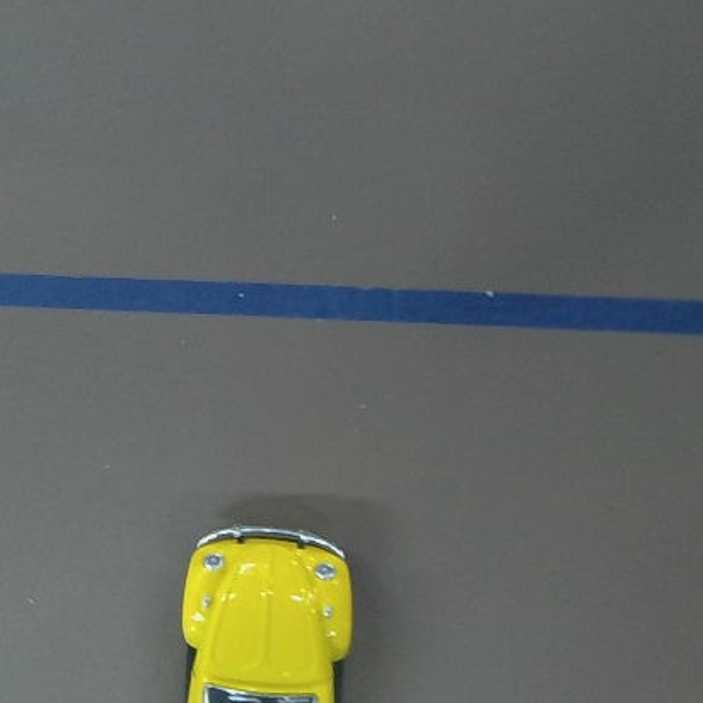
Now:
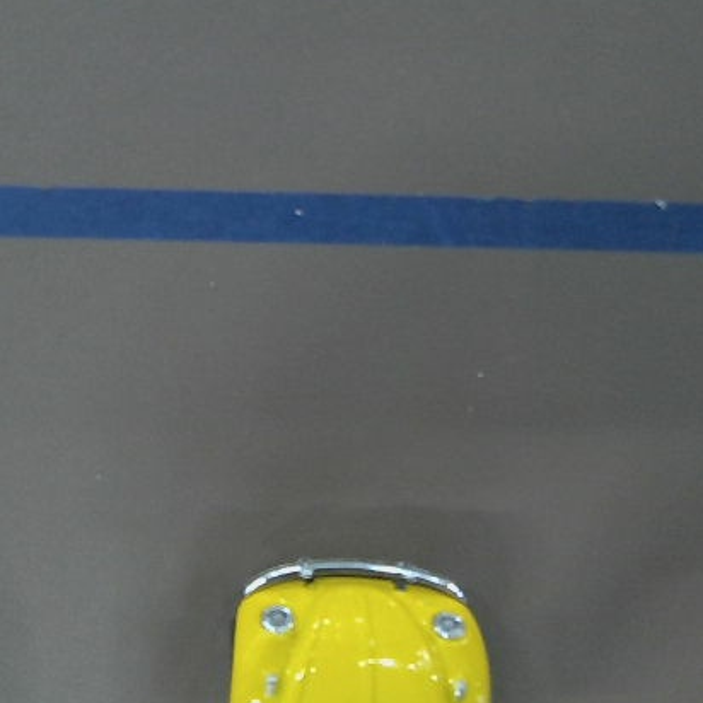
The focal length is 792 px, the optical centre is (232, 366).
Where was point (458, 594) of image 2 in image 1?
[338, 552]
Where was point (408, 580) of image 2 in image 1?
[304, 542]
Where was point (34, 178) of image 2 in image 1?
[71, 271]
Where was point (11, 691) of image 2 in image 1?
[48, 605]
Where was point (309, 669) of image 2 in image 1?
[230, 595]
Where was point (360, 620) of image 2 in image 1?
[266, 565]
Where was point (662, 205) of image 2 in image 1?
[490, 294]
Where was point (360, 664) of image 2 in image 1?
[262, 594]
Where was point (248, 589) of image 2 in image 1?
[200, 543]
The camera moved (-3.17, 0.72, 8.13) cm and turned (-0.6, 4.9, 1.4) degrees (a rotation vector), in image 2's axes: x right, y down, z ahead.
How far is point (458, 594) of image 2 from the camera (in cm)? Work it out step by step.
Match in image 1: (338, 552)
Lens distortion: small
Without the rotation = (338, 552) rotated by (0.6, -4.9, -1.4) degrees = (274, 540)
Shift in x = 274 - 458 = -184 px
Pixels from centre = 274 - 232 = 42 px
Depth = (focal length * move right - pixels from centre * move ahead) / shift = (792 * (-3.17) - 42 * 8.13) / (-184) = (-2510.64 - 341.46) / (-184) = -2852.1 / (-184) = 15.5 cm
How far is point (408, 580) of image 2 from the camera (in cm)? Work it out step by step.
Match in image 1: (304, 542)
Lens distortion: small
Without the rotation = (304, 542) rotated by (0.6, -4.9, -1.4) degrees = (240, 532)
Shift in x = 240 - 408 = -168 px
Pixels from centre = 240 - 232 = 8 px
Depth = (focal length * move right - pixels from centre * move ahead) / shift = (792 * (-3.17) - 8 * 8.13) / (-168) = (-2510.64 - 65.04) / (-168) = -2575.68 / (-168) = 15.3 cm
